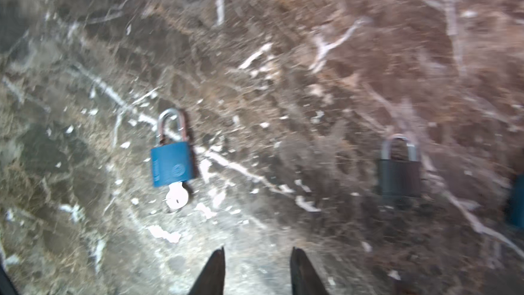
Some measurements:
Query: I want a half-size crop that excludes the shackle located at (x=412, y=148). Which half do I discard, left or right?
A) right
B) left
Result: A)
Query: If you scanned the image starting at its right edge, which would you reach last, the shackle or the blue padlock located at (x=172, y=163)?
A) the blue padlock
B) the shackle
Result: A)
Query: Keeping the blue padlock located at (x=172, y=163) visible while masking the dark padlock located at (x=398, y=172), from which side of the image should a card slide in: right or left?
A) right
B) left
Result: A)
